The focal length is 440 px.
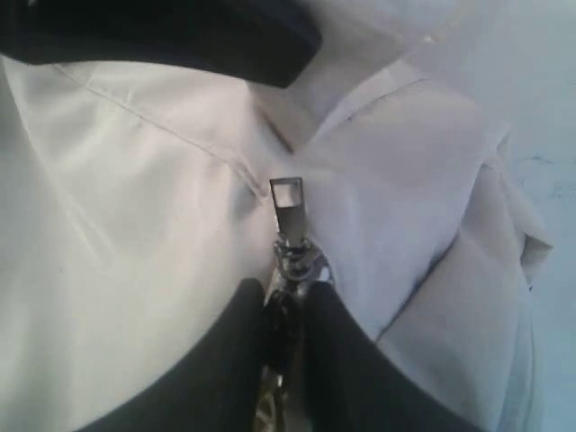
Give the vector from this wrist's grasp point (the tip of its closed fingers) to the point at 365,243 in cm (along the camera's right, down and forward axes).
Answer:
(2.6, -1.7, 2.4)

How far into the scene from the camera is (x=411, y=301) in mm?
161

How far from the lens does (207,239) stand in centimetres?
15.4

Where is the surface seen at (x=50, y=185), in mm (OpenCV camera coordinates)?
(-129, -6, 244)

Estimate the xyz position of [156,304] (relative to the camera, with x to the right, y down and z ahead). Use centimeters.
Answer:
(-5.2, 4.3, 17.7)

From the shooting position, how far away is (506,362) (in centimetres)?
15.4

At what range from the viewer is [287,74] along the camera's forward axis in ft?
0.406

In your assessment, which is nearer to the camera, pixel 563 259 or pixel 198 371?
pixel 198 371

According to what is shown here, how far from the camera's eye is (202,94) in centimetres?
17.9

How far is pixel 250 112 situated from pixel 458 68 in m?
0.195

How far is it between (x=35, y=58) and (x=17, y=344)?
0.188 metres

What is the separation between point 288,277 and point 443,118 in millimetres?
117

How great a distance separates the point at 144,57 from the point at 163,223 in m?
0.086

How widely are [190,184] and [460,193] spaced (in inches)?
4.21

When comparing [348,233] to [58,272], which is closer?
[348,233]

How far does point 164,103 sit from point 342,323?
0.140m

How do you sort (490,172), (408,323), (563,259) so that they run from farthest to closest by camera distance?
1. (563,259)
2. (490,172)
3. (408,323)

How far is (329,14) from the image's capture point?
114 mm

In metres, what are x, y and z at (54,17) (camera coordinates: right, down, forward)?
(-0.053, -0.041, 0.102)

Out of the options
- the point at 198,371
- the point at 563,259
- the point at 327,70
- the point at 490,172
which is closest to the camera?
the point at 198,371

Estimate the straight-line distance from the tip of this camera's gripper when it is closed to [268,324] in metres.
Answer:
0.012

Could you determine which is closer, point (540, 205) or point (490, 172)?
point (490, 172)

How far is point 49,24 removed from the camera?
103 mm

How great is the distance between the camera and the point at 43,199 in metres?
0.251

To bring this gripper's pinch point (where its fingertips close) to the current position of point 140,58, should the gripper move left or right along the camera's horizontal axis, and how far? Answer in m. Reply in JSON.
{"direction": "left", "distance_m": 0.036}

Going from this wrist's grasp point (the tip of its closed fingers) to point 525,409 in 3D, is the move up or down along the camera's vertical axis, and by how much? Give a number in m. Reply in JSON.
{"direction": "down", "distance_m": 0.040}

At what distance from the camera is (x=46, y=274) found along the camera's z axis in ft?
0.794
